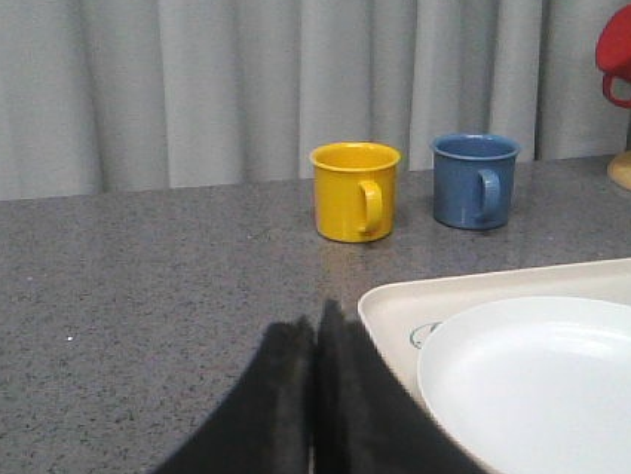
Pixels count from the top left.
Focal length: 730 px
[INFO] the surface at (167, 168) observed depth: 0.769 m.
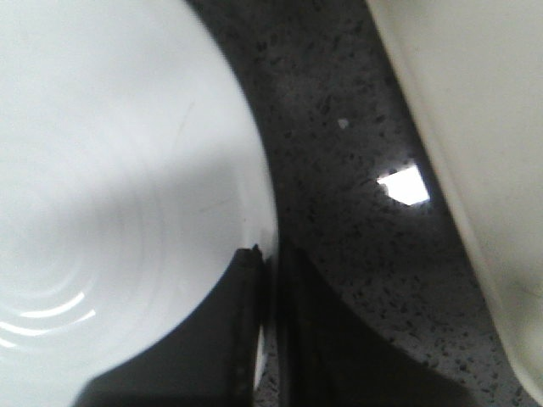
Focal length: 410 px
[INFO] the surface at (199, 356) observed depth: 0.063 m.
